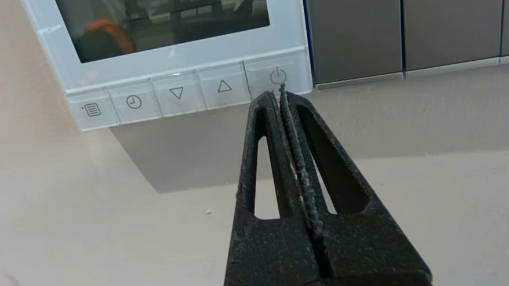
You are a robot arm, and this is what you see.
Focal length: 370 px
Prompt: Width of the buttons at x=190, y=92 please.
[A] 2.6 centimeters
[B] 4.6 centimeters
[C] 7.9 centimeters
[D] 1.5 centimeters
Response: [D] 1.5 centimeters

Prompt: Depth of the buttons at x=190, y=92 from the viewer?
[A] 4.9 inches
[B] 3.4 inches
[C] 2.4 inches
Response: [A] 4.9 inches

